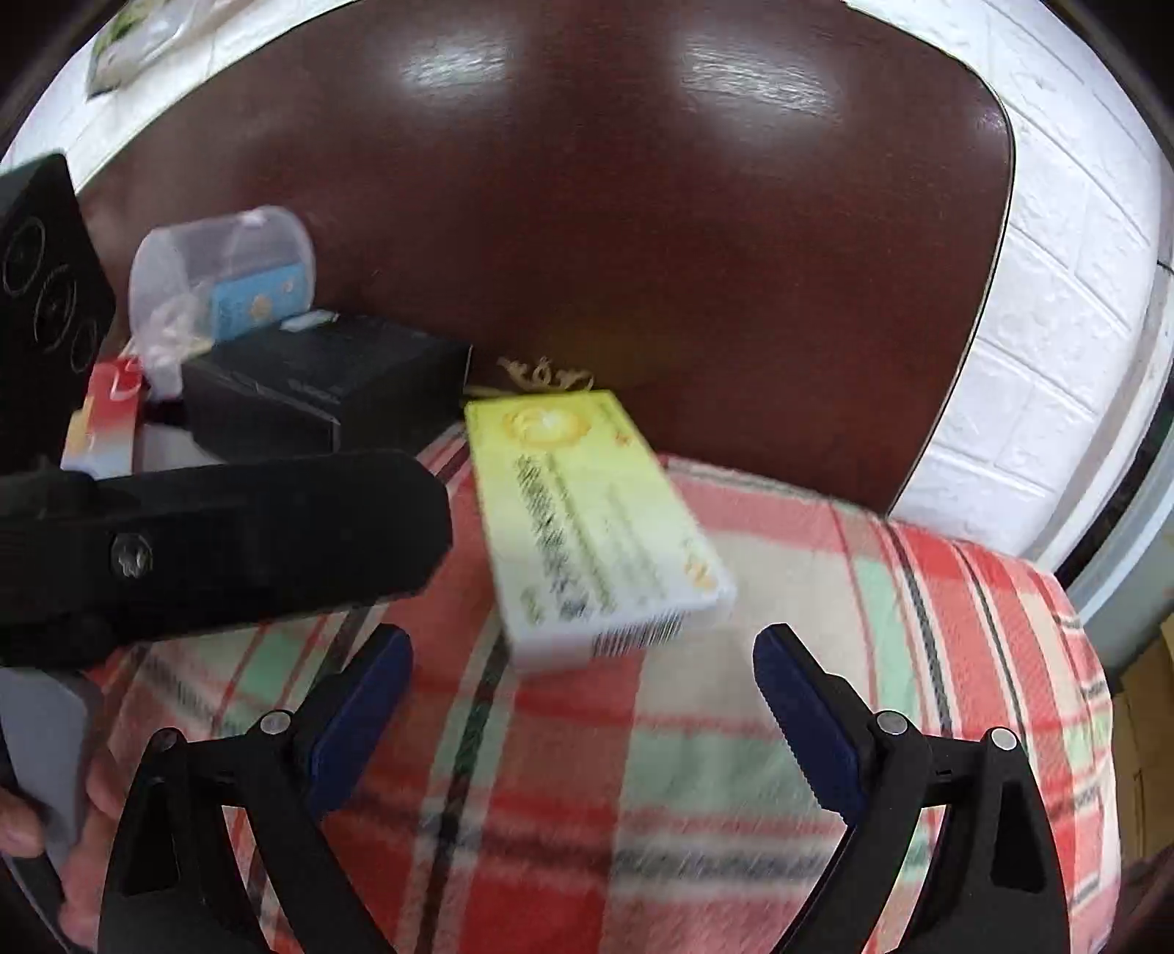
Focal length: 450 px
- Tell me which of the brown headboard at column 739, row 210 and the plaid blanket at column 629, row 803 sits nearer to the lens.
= plaid blanket
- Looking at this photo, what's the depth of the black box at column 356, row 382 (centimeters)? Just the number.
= 15.1
